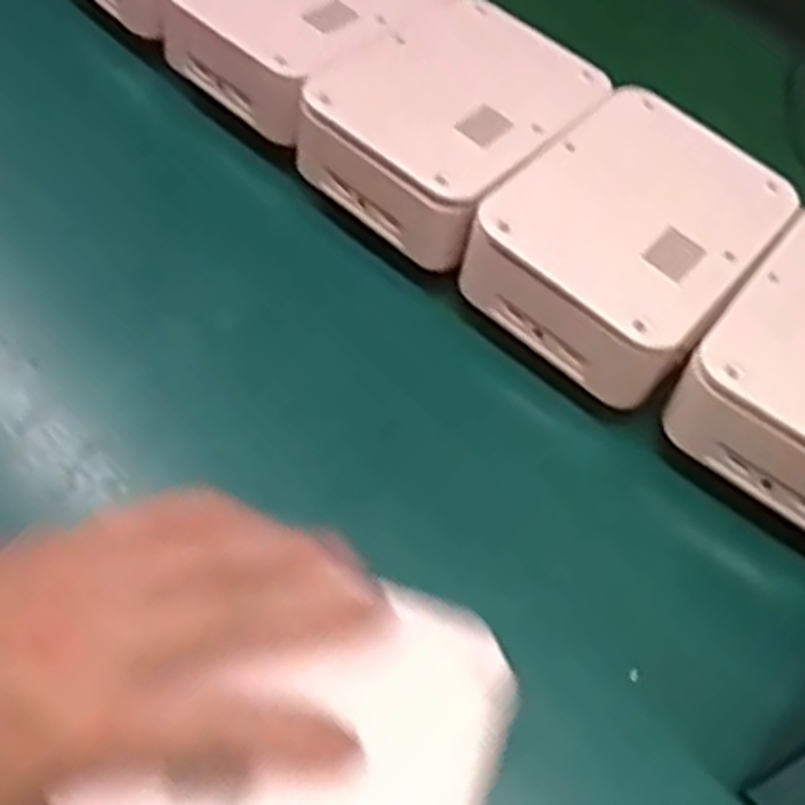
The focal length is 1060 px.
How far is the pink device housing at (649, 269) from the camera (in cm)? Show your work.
Edge pixels: (703, 125), (528, 349)
Actual span ≈ 12.4 cm
Span in the image = √((703 - 528)² + (349 - 125)²) = 284 px
Distance = focal length × actual span / span in the image = 1060 × 12.4 / 284 = 46.3 cm
